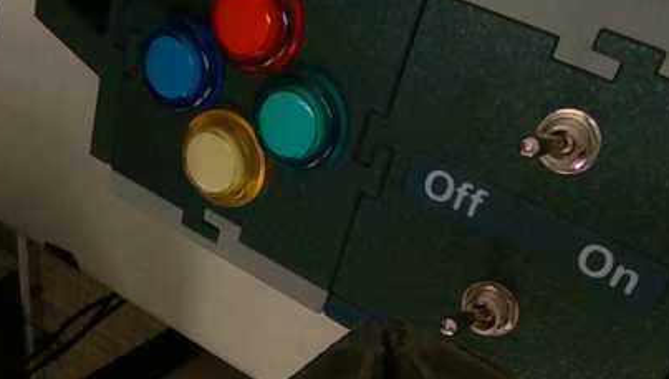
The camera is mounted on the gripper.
(1) What depth would a depth sensor at the camera report for pixel <270, 143>?
A. 100 mm B. 223 mm C. 149 mm D. 67 mm
Solution: B
(2) Quick one: depth of the bottom switch located at <490, 307>?
A. 332 mm B. 203 mm
Solution: B
(3) What's the camera's distance to pixel <466, 76>?
A. 326 mm B. 199 mm
Solution: B
(4) Estimate depth: pixel <192, 182>.
A. 114 mm B. 244 mm C. 525 mm D. 1126 mm
Solution: B
